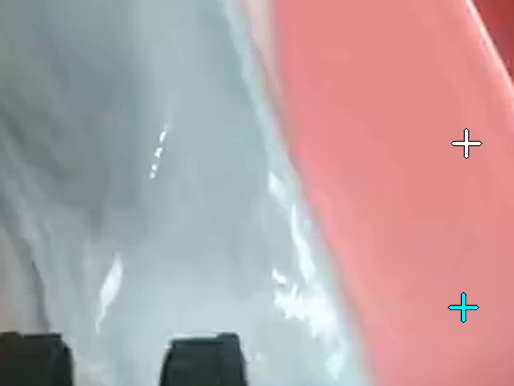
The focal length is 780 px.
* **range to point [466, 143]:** 27.4 cm
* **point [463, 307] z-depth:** 28.5 cm
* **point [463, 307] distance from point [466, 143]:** 5.8 cm
